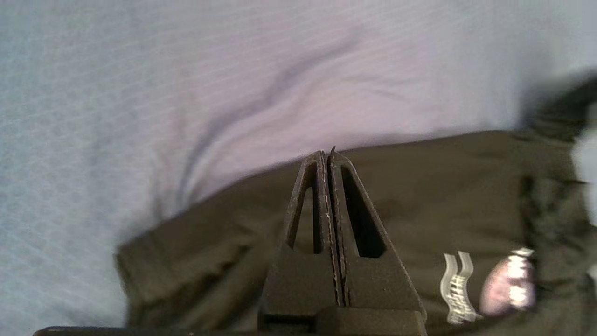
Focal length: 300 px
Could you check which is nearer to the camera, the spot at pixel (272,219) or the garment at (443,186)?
spot at pixel (272,219)
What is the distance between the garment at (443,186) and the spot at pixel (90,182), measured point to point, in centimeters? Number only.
31.9
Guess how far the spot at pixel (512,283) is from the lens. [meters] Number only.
0.371
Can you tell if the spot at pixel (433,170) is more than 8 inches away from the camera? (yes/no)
yes
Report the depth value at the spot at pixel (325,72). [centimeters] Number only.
27.8
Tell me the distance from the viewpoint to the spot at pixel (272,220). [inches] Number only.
9.2
